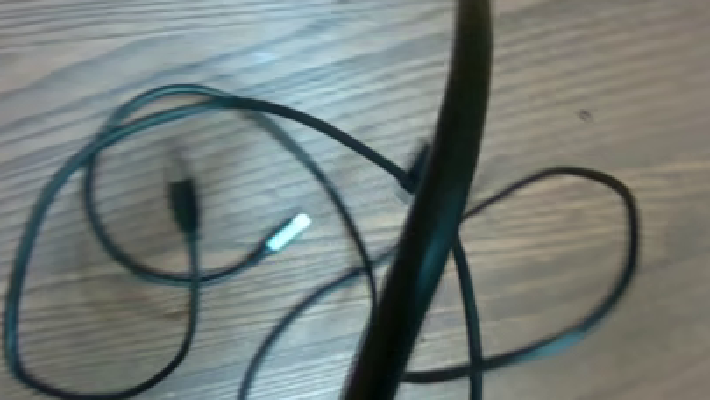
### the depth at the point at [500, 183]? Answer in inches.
The point at [500, 183] has a depth from the camera of 14.9 in.

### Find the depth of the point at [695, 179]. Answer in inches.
From the lens, the point at [695, 179] is about 16.2 in away.

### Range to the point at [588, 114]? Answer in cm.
The point at [588, 114] appears at a camera distance of 38.9 cm.

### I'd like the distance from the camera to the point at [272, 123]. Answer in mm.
Looking through the camera, the point at [272, 123] is about 344 mm away.

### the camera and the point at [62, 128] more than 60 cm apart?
no

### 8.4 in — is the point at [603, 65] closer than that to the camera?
no

